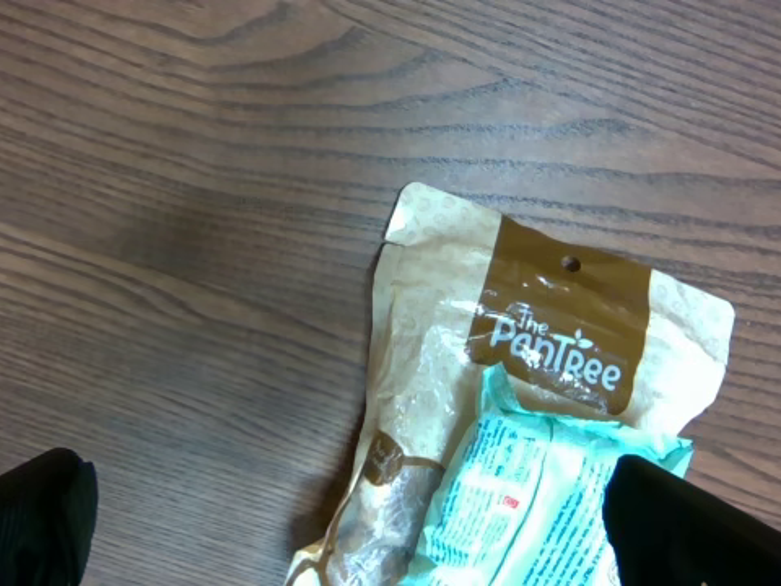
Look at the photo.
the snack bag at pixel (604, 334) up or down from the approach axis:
down
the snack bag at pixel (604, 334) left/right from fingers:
106 mm to the right
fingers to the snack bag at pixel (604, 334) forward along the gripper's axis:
111 mm
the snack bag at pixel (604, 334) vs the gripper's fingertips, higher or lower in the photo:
higher
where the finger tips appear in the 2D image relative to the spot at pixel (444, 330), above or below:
below
